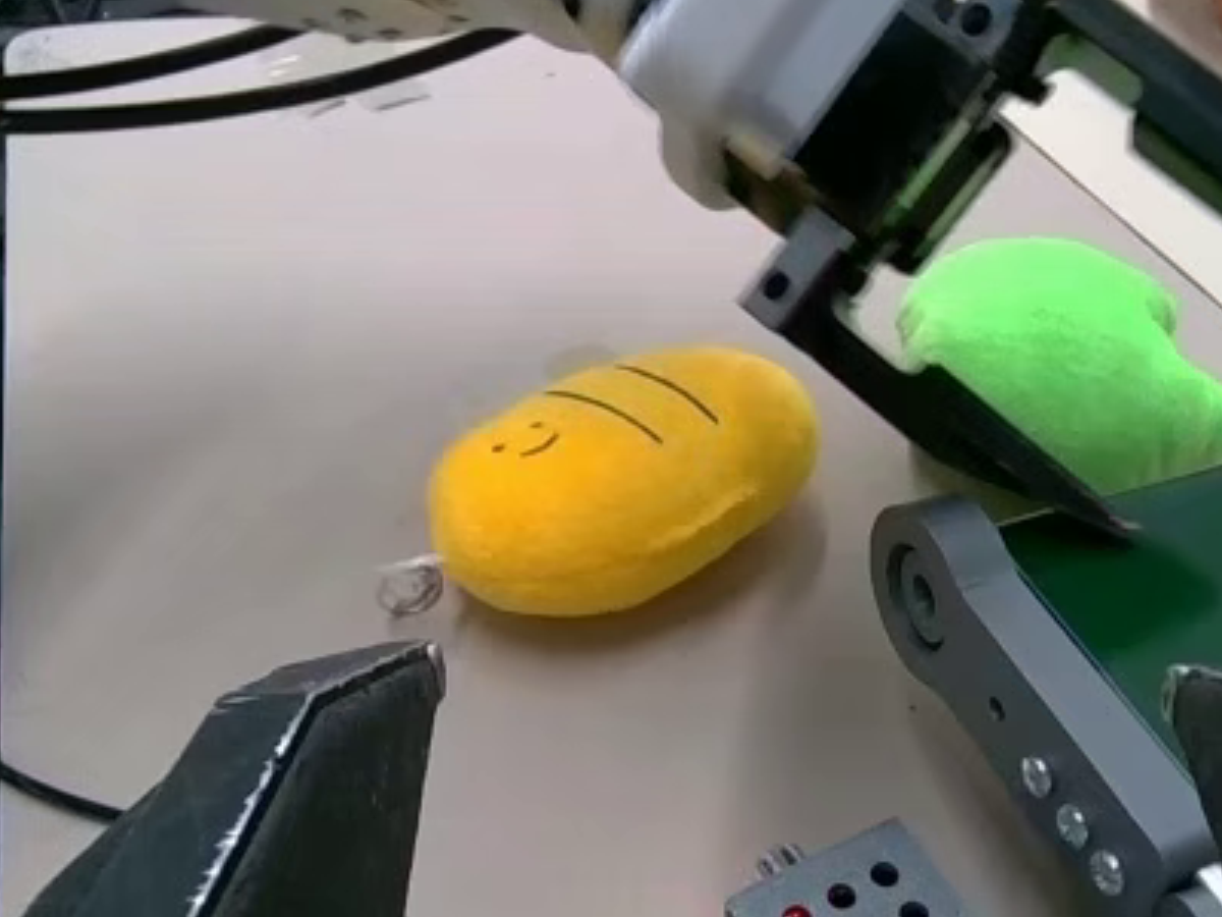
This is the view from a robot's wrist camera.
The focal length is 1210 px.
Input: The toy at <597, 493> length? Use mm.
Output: about 103mm
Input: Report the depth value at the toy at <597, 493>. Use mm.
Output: about 289mm
